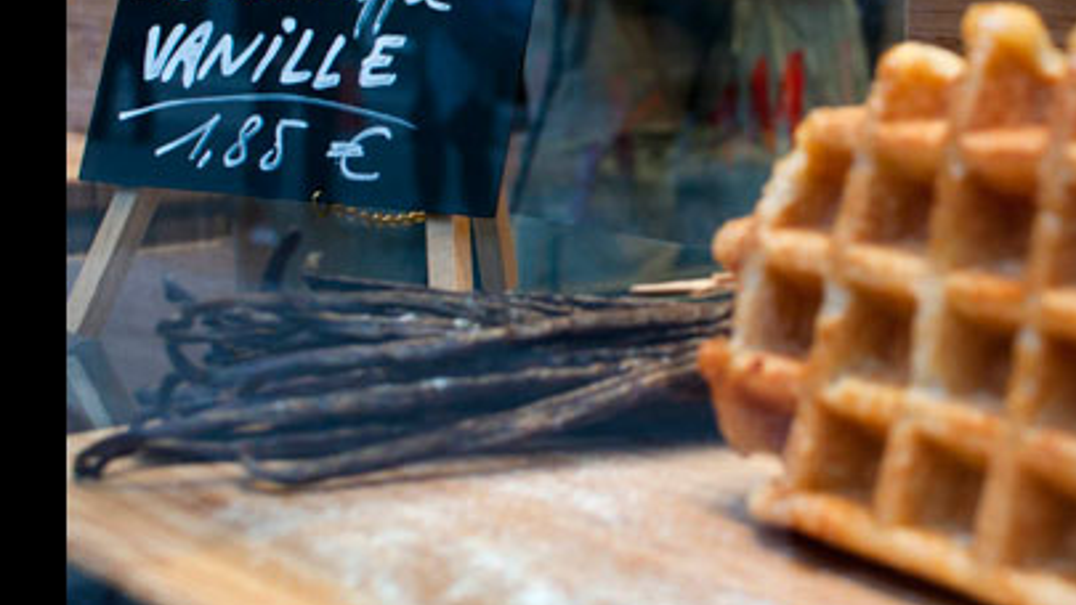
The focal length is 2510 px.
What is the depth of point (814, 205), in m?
0.562
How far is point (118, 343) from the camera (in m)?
0.648
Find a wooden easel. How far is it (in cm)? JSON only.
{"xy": [439, 229], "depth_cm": 71.5}
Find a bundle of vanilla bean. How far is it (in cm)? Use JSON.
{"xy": [399, 375], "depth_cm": 60.7}
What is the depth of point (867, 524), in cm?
52.3
